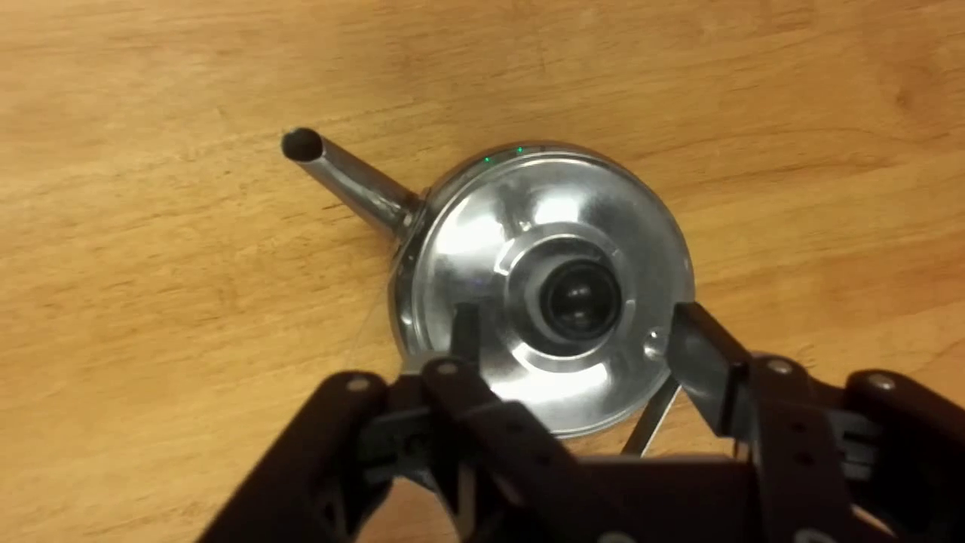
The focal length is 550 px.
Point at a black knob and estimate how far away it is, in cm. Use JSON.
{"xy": [581, 302], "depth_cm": 17.1}
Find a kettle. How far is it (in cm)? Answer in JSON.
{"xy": [540, 238], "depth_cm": 17.7}
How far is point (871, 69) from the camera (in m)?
0.281
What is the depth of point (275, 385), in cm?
24.8
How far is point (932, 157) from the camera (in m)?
0.286
